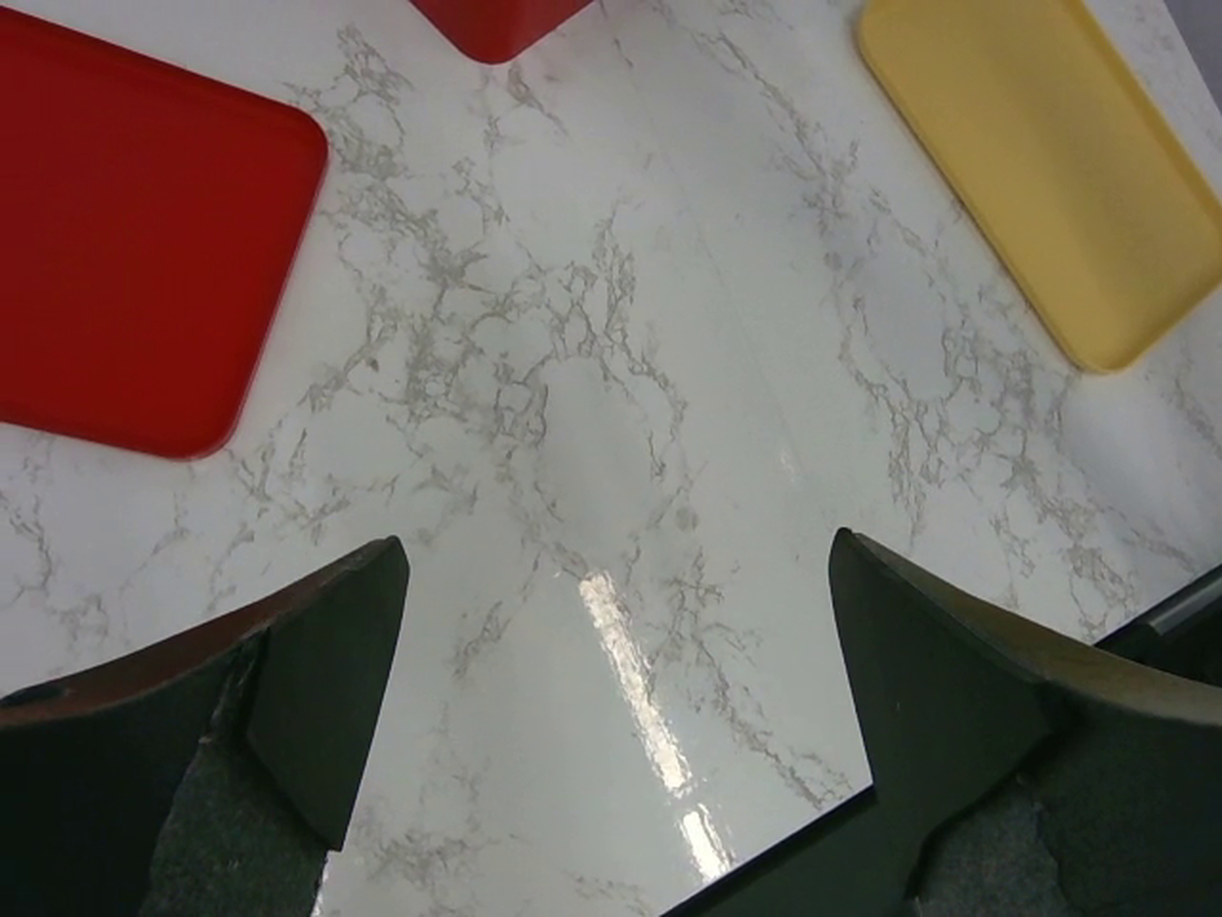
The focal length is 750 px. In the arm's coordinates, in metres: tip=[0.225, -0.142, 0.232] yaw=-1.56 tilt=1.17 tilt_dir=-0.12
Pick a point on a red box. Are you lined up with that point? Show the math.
Red box: at (489, 29)
Spot straight below the gripper: (486, 622)
Error right in the image ~ -0.017 m
Error up in the image ~ 0.305 m
Image right, in the arm's axes = (cos(yaw), sin(yaw)) = (cos(-1.56), sin(-1.56)) = (0.011, -1.000)
Image up, in the arm's axes = (-sin(yaw), cos(yaw)) = (1.000, 0.011)
Move = error right * image right + error up * image up = -0.017 * (0.011, -1.000) + 0.305 * (1.000, 0.011) = (0.305, 0.020) m
Target = tip + move = (0.225, -0.142) + (0.305, 0.020) = (0.530, -0.122) m
Length of the move = sqrt(0.305**2 + 0.020**2) = 0.306 m
Lined up (within 0.02 m)? 0.306 >= 0.02, so no
